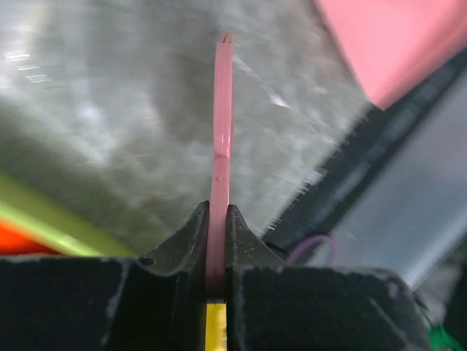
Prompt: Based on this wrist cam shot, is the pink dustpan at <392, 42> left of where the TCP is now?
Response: no

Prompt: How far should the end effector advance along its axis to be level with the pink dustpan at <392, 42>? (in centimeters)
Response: It's 21.5 centimeters.

